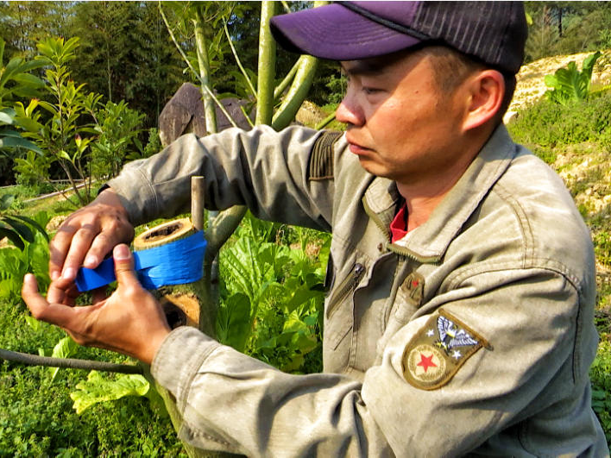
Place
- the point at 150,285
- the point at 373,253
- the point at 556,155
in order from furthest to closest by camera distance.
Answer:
the point at 556,155, the point at 373,253, the point at 150,285

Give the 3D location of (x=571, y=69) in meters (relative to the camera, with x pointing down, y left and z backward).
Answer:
(-2.49, -4.13, -8.39)

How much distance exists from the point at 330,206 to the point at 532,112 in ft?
24.9

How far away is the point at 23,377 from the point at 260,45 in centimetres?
236

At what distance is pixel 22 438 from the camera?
7.61 ft

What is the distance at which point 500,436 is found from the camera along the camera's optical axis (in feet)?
3.73

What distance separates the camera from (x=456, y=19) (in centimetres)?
103

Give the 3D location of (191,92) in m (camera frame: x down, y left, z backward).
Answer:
(-2.75, 2.31, -10.37)

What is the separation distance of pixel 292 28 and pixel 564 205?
0.71 m

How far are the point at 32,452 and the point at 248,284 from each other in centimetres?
149

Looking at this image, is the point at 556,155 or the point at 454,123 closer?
the point at 454,123

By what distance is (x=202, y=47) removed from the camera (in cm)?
233

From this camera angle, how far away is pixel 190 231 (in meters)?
1.23

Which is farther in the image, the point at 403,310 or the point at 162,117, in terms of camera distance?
the point at 162,117

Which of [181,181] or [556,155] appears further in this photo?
[556,155]

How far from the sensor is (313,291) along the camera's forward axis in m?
2.82

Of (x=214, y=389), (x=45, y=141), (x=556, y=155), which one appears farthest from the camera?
(x=556, y=155)

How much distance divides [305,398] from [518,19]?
88 cm

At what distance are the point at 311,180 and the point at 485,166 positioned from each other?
1.92 feet

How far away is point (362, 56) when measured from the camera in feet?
3.54

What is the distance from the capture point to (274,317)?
3.18 meters

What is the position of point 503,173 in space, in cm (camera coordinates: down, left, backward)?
(-12, -43, -117)

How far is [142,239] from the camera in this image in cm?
124
